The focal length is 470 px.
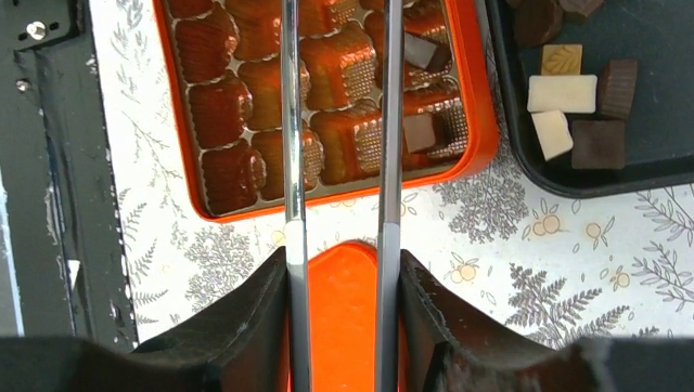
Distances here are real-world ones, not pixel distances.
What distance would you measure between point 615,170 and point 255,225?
0.239 m

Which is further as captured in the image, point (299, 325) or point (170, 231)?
point (170, 231)

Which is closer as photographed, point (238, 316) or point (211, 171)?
point (238, 316)

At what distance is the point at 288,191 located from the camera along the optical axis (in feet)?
0.400

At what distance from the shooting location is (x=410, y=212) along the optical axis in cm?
31.4

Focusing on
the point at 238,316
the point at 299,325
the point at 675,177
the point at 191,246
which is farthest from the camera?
the point at 191,246

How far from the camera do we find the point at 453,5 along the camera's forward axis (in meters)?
0.238

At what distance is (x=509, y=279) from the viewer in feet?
0.976

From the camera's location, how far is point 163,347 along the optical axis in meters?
0.072

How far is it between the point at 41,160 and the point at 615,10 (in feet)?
1.470

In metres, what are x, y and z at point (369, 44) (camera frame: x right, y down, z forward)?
(0.014, -0.092, 0.288)

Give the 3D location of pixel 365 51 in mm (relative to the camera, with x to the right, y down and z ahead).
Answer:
(12, -89, 289)

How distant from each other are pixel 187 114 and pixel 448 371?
268 mm

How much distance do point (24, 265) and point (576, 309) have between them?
0.446 meters

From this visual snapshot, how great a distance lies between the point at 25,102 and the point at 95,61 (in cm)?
8.0

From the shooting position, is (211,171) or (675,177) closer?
(675,177)

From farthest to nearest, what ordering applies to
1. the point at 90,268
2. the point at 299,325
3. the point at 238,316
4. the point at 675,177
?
the point at 90,268, the point at 675,177, the point at 299,325, the point at 238,316

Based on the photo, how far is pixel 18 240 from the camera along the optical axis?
0.413m

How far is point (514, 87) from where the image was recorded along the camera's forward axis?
0.273 m

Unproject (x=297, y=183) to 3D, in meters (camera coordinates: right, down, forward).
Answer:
(-0.013, -0.003, 0.122)

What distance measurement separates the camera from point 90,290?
0.394 m

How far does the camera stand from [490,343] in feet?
0.247

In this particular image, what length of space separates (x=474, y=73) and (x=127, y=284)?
0.317 meters
